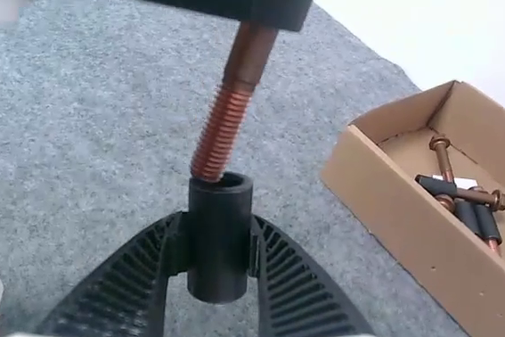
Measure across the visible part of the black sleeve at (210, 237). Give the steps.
True size ≈ 2.0 cm
Edges: (187, 236), (249, 239)
Size in pixels = √((249 − 187)² + (239 − 236)²) = 62 px
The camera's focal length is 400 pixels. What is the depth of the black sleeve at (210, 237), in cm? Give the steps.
Distance from the camera = focal length × true size ÷ size in pixels = 400 × 2.0 ÷ 62 = 12.9 cm
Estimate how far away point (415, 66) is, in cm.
52.2
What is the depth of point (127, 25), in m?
0.463
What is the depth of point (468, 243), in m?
0.269
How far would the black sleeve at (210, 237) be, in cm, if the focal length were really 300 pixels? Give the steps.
Distance from the camera = focal length × true size ÷ size in pixels = 300 × 2.0 ÷ 62 = 9.7 cm
